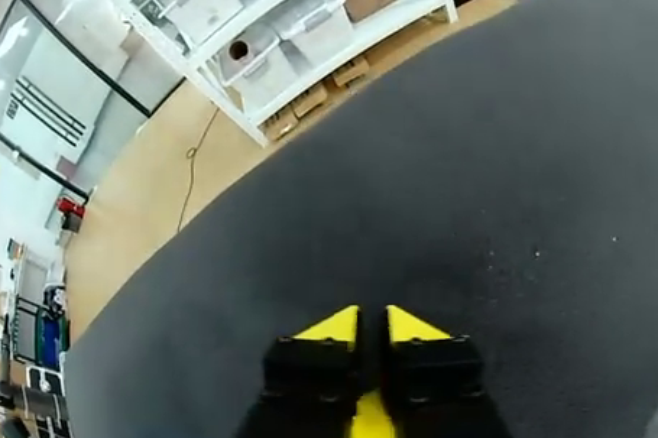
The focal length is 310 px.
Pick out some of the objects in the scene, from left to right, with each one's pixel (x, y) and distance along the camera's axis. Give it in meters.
- white plastic storage bin: [255, 64]; 1.081 m
- brown cardboard box: [285, 119]; 1.348 m
- brown cardboard box: [314, 96]; 1.327 m
- brown cardboard box: [357, 67]; 1.311 m

